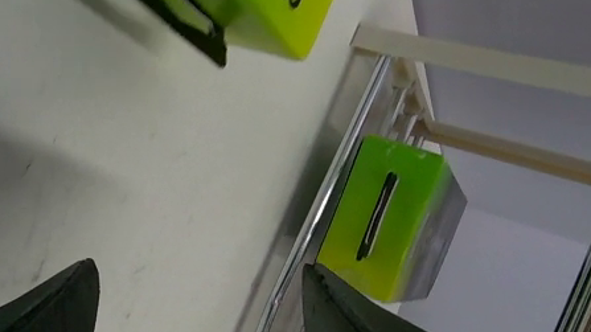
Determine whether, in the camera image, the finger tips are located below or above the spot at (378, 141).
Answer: Below
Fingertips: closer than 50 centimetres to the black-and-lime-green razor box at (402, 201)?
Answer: Yes
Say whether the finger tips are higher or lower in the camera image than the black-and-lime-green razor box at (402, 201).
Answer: Lower
